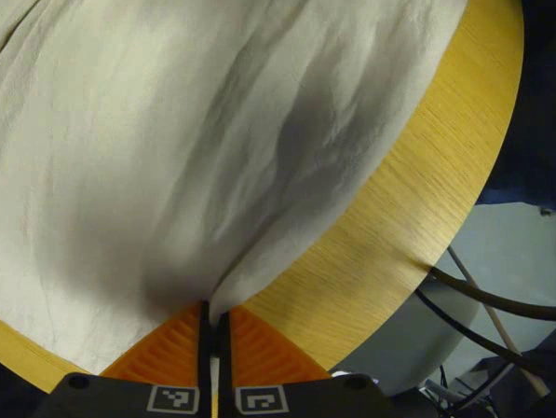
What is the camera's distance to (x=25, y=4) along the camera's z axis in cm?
7.5

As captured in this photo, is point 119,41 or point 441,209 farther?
point 441,209

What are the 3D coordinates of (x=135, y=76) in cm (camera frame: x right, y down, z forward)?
(-5.7, -6.3, 10.2)

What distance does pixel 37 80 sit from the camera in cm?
9.2

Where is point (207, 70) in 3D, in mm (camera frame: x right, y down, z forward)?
(-27, -64, 107)

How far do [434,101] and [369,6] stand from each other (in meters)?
0.061

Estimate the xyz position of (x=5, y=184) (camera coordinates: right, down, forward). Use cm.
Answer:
(-13.4, -1.1, 10.2)

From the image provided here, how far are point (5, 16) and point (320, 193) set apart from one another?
0.200 m

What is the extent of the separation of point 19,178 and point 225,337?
0.128 m

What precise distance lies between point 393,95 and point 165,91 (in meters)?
0.100

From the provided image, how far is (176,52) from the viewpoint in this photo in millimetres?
102

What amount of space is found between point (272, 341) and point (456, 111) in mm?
153

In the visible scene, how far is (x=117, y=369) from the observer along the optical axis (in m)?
0.078

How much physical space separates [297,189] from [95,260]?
0.330ft

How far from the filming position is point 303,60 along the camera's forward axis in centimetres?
11.1

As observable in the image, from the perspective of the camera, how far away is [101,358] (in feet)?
0.444

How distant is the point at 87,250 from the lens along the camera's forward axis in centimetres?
11.7

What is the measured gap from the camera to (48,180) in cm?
10.6

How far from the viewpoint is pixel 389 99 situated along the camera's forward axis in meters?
0.119
